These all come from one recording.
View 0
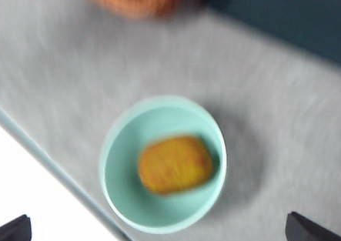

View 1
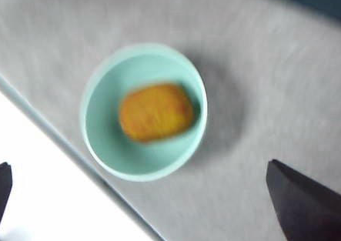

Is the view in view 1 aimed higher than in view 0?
no

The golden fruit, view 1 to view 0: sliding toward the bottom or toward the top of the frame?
toward the bottom

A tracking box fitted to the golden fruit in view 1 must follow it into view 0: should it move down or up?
down

